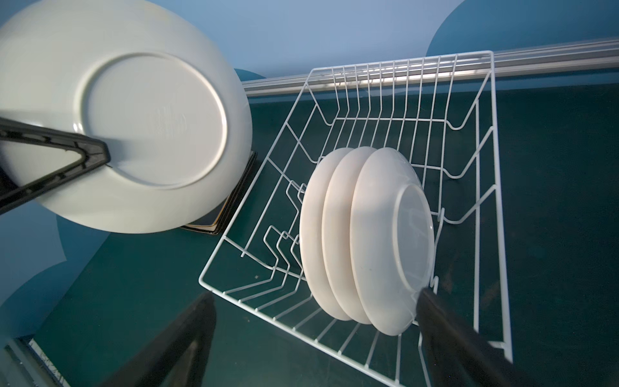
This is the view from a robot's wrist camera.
[INFO] forward distance from the jaw tips along the approach axis to the round white plate @ (x=151, y=117): 130 millimeters
[INFO] lateral and vertical TCP move to the round white plate @ (x=151, y=117): 138 millimeters to the left, 45 millimeters up
